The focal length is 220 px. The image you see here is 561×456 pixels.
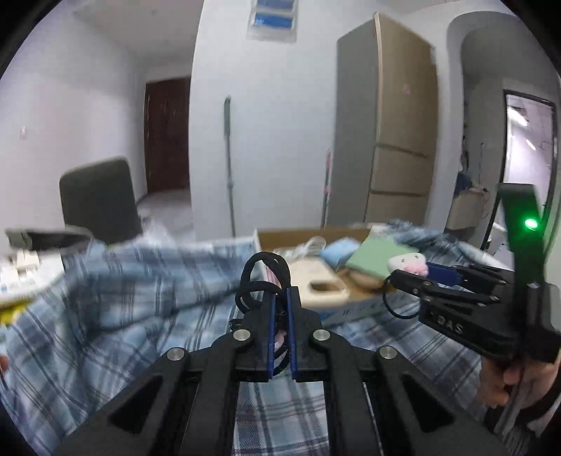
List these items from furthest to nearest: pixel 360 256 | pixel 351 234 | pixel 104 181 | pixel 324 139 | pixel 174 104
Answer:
1. pixel 174 104
2. pixel 324 139
3. pixel 104 181
4. pixel 351 234
5. pixel 360 256

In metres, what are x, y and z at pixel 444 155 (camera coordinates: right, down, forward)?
(1.206, -0.595, 1.159)

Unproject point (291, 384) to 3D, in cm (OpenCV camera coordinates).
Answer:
(1.0, 13.6, 16.5)

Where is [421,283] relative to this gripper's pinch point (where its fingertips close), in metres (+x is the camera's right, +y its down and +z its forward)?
(0.122, 0.005, 0.022)

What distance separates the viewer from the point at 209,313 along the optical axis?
0.792ft

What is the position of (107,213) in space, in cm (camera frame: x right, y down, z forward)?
(-72.5, -9.9, 68.7)

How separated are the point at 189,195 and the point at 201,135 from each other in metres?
2.569

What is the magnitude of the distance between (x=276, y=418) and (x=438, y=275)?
8.06 inches

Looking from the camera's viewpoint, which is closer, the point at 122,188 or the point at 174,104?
the point at 122,188

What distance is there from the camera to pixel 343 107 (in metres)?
1.165

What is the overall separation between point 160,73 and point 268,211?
3.600 m

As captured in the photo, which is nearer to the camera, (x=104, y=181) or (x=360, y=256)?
(x=360, y=256)

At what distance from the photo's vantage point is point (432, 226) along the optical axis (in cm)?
140.7

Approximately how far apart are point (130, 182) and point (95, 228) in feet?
0.843

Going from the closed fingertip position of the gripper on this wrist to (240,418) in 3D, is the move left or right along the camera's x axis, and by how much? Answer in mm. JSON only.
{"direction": "left", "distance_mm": 33}

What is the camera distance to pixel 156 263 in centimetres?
22.9

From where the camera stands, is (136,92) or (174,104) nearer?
(136,92)

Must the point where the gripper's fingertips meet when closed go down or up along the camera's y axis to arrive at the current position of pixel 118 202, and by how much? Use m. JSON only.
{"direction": "up", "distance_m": 0.181}

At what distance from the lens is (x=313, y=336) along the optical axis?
0.247 ft

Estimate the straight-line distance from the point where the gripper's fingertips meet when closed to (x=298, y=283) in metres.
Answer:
0.113

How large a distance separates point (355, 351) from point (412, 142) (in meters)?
1.262

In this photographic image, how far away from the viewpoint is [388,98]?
0.820 meters

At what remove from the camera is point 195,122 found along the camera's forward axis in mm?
1086

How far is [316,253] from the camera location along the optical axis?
0.357m

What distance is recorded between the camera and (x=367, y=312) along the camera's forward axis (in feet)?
0.784

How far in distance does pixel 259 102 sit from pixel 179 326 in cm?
130.8

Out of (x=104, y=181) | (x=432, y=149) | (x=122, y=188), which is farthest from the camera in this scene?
(x=432, y=149)
